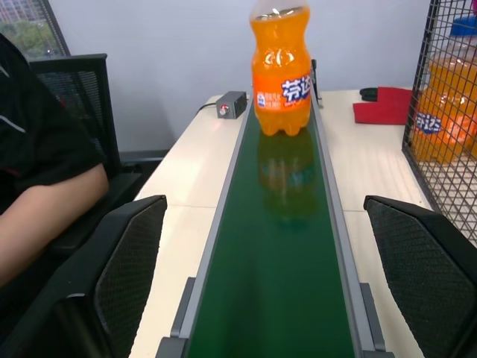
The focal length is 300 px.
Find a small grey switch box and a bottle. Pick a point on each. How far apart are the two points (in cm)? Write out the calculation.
Small grey switch box: pixel (232, 104), depth: about 55.6 cm
Bottle: pixel (279, 22), depth: about 27.8 cm
Gap in the image plane: about 4.9 cm
Depth gap = 55.6 - 27.8 = 27.8 cm
Total distance = sqrt(gap in the image plane^2 + depth gap^2) = sqrt(4.9^2 + 27.8^2) = 28.2 cm
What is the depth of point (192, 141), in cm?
52.8
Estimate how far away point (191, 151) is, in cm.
49.7
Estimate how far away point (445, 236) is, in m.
0.066
